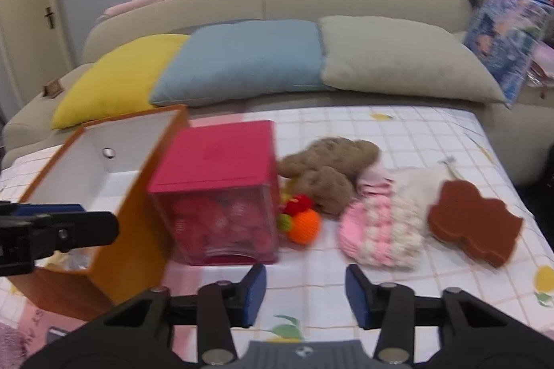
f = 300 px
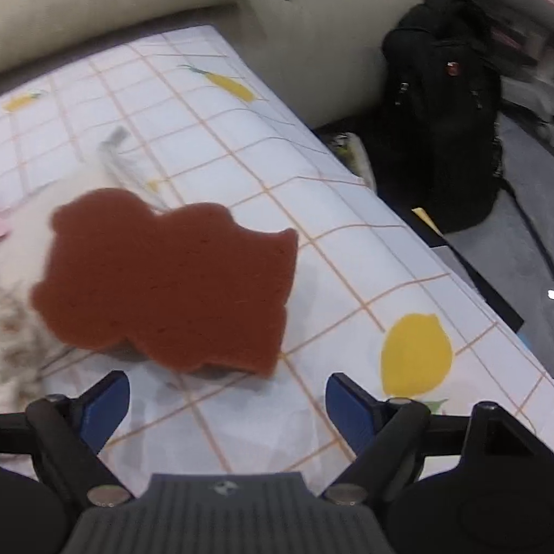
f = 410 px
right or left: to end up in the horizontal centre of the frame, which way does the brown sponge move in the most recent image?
right
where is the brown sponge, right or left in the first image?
right
